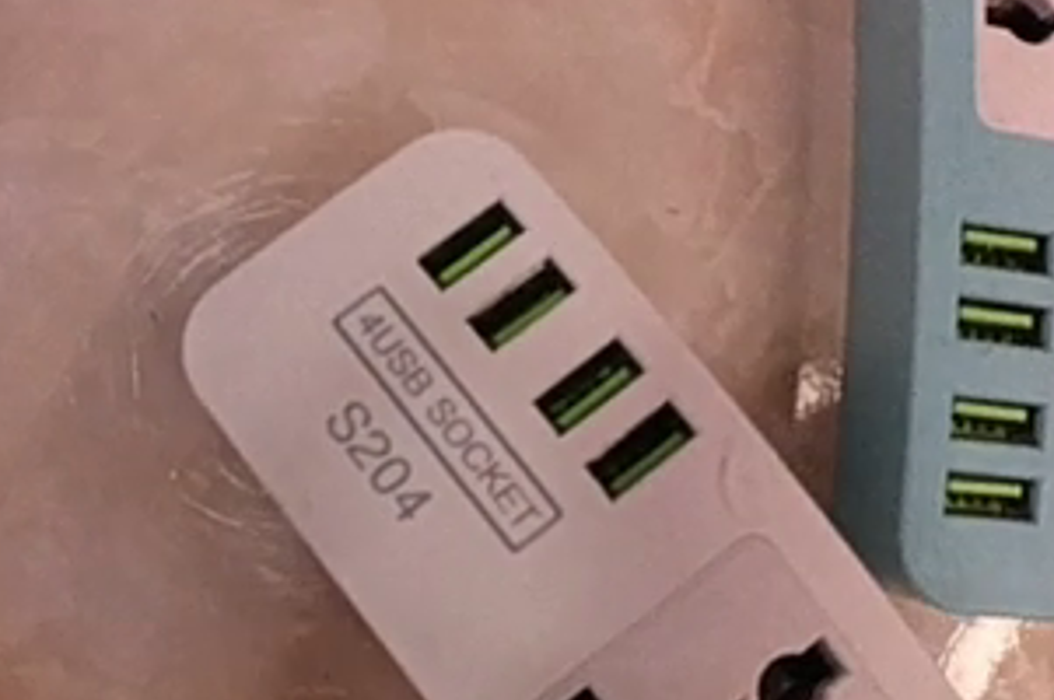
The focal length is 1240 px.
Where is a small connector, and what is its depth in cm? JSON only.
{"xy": [544, 292], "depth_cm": 14.2}
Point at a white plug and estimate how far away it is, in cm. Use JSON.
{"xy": [551, 512], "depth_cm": 13.7}
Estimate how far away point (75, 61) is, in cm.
17.8
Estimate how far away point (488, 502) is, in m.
0.138
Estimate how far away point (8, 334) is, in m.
0.182
